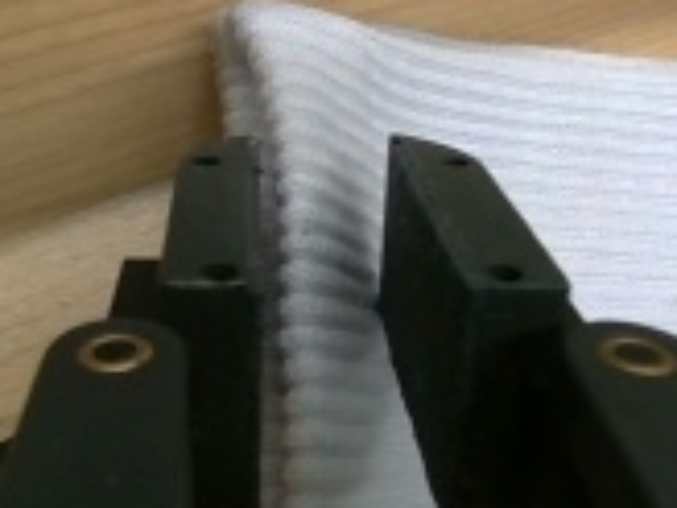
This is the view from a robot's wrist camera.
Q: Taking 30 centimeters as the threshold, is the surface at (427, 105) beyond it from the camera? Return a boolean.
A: false
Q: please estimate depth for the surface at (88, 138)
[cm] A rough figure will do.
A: The z-distance from the camera to the surface at (88, 138) is 17 centimeters.
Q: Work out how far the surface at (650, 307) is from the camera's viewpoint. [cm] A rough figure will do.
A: The z-distance from the camera to the surface at (650, 307) is 19 centimeters.
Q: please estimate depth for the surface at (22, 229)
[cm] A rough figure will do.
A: Looking through the camera, the surface at (22, 229) is about 15 centimeters away.
